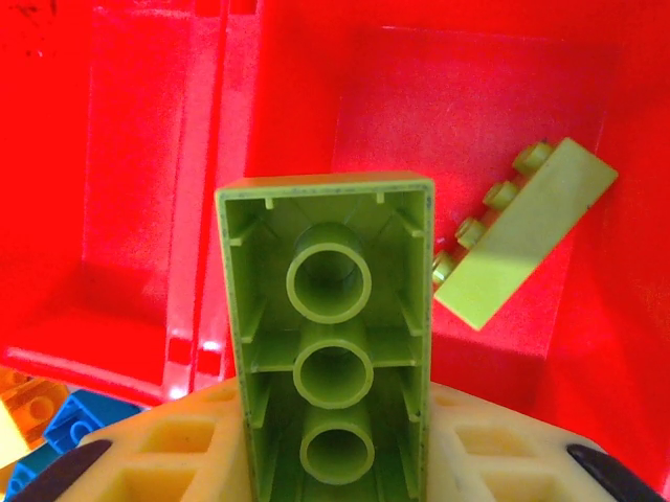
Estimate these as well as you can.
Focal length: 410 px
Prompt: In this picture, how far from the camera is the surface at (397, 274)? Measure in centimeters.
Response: 8.1 cm

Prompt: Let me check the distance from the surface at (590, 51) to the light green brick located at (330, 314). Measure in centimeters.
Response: 14.1 cm

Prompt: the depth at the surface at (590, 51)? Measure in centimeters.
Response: 14.3 cm

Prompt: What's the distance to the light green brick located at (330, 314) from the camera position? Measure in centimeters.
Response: 7.3 cm

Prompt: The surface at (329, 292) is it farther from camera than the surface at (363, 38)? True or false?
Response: false

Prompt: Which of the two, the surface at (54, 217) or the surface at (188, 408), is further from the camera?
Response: the surface at (54, 217)

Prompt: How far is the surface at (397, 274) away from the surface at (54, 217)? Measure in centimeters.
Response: 17.6 cm

